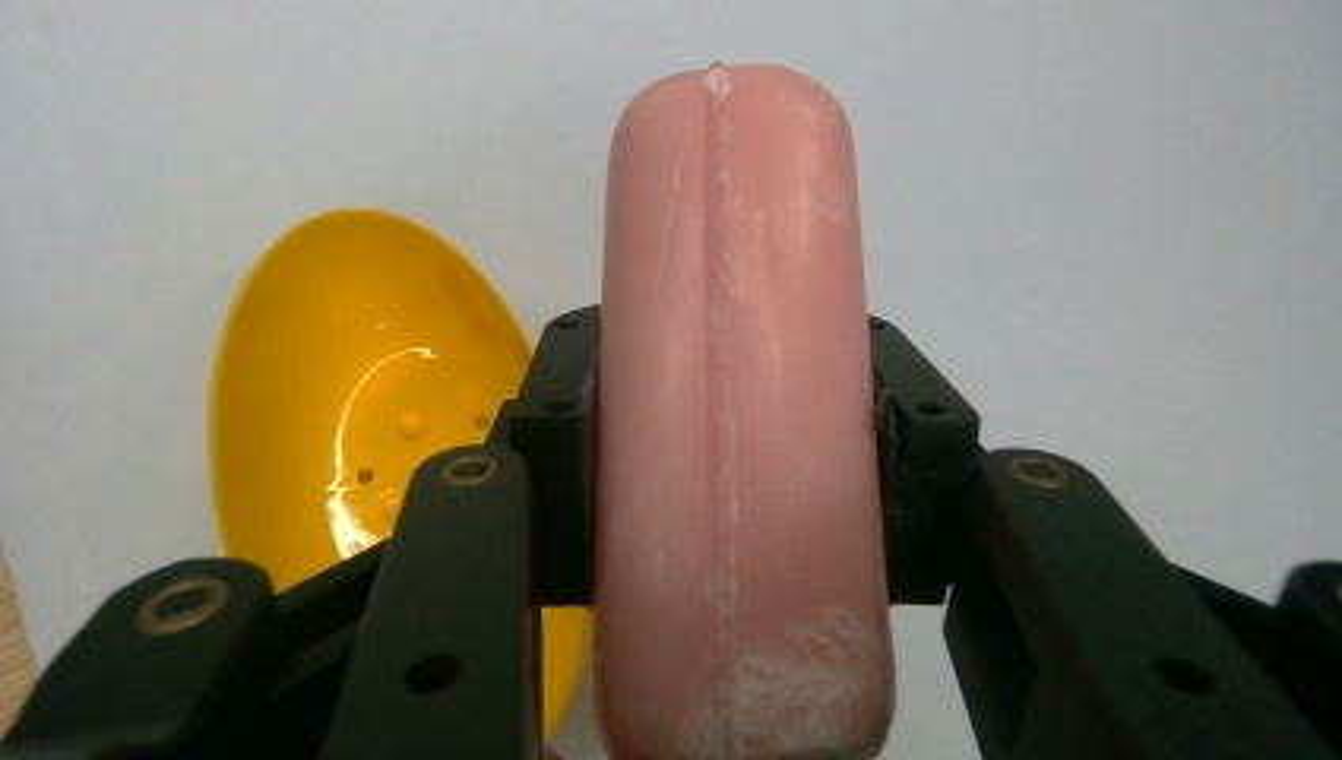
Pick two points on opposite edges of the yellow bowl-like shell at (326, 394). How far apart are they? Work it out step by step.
Physical size ~ 7.3 cm
Opposite edges: (217, 504), (463, 258)
Size in the image = sqrt((463 - 217)**2 + (504 - 258)**2) = 348 px
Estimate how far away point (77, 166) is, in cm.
22.2
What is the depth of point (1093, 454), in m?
0.21
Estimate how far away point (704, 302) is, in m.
0.08
